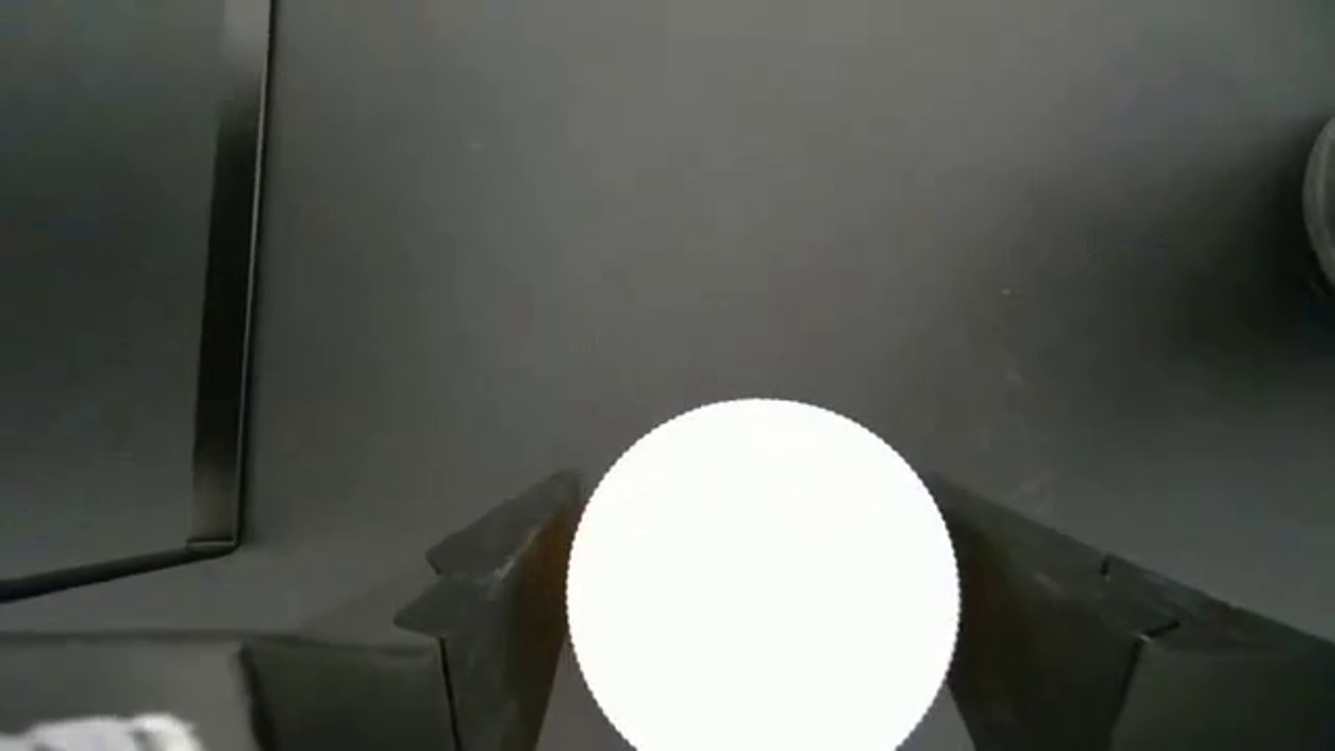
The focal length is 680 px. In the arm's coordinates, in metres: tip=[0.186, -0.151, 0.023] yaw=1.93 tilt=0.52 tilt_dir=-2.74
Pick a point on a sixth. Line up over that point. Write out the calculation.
Sixth: at (762, 574)
Spot straight below the gripper: (735, 494)
Offset right in the image ≈ 0.000 m
Offset up in the image ≈ -0.009 m
Image right, in the arm's axes = (cos(yaw), sin(yaw)) = (cos(1.93), sin(1.93)) = (-0.352, 0.936)
Image up, in the arm's axes = (-sin(yaw), cos(yaw)) = (-0.936, -0.352)
Move = offset right × image right + offset up × image up = 0.000 × (-0.352, 0.936) + (-0.009) × (-0.936, -0.352) = (0.008, 0.003) m
Goal = tip + move = (0.186, -0.151) + (0.008, 0.003) = (0.194, -0.148) m
Length of the move = √(0.008² + 0.003²) = 0.009 m
Lined up before the move (within 0.02 m)? 0.009 < 0.02, so yes
